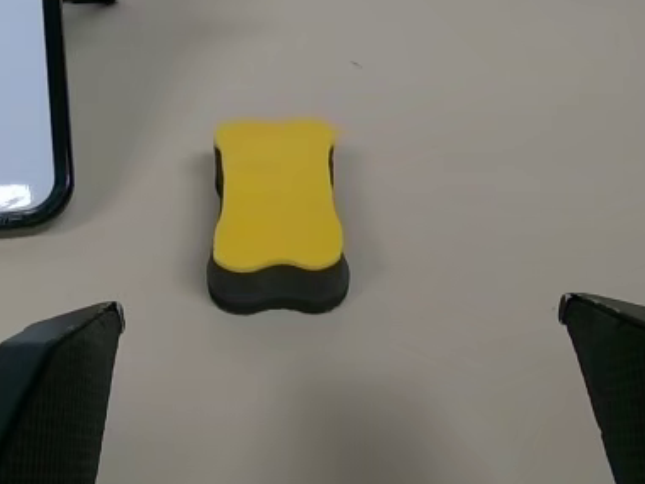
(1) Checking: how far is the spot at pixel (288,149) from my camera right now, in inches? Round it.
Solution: 8 inches
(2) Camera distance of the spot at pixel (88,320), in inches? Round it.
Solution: 3 inches
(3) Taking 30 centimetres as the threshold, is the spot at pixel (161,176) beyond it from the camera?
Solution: No
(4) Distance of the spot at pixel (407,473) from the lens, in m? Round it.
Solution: 0.14 metres
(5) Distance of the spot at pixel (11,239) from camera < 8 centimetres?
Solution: No
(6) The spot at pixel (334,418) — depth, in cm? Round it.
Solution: 15 centimetres
